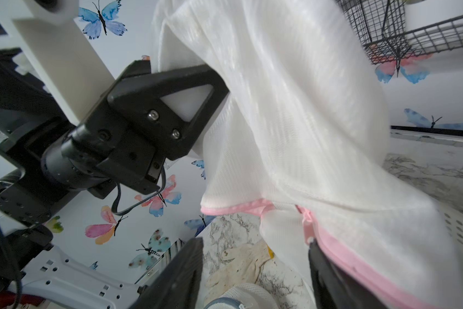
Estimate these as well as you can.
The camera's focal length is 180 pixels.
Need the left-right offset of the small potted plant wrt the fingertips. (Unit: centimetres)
I'd say 23.3 cm right.
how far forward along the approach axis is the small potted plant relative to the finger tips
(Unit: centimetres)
22.3 cm ahead.
